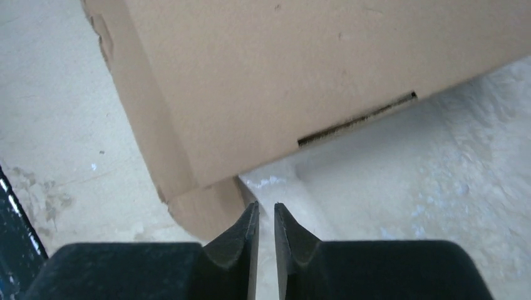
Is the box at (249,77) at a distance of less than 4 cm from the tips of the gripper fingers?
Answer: no
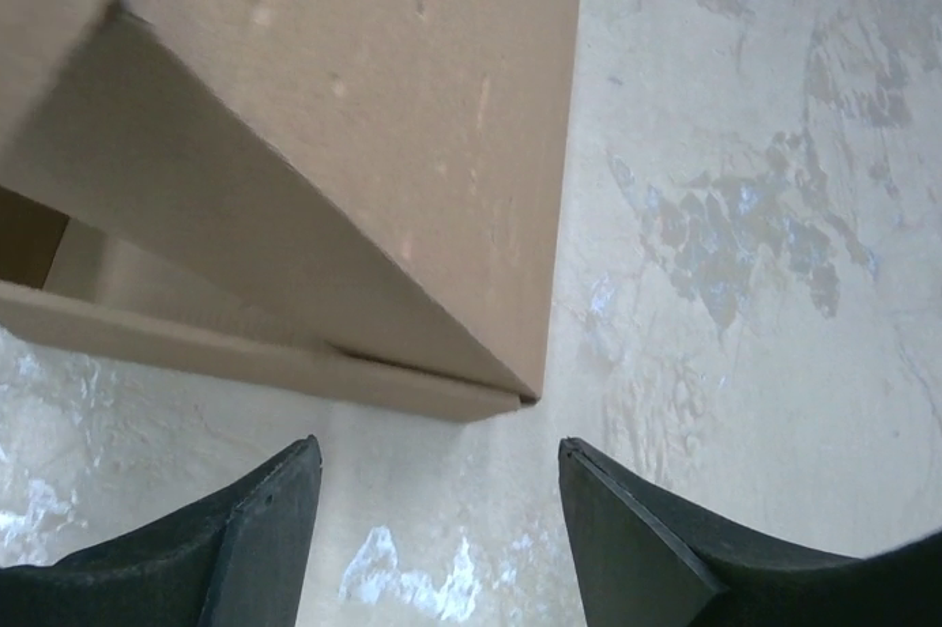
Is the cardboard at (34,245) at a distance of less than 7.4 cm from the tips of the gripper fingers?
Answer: no
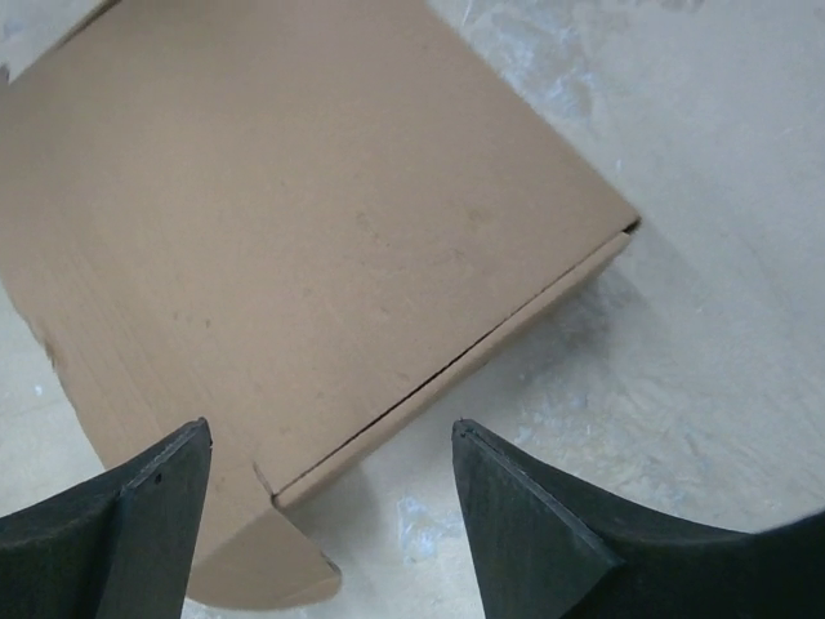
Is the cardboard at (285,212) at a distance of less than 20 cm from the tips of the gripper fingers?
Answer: yes
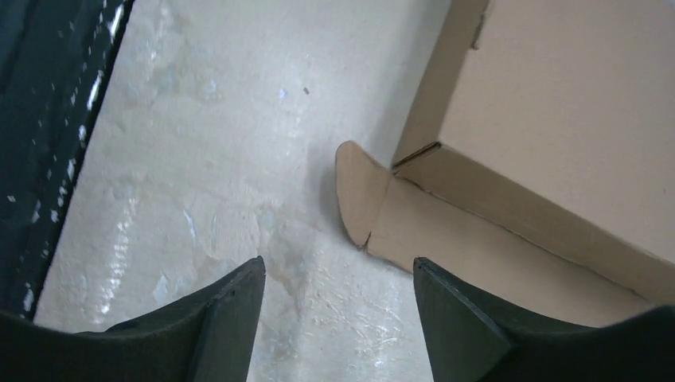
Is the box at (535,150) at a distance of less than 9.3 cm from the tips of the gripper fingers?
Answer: no
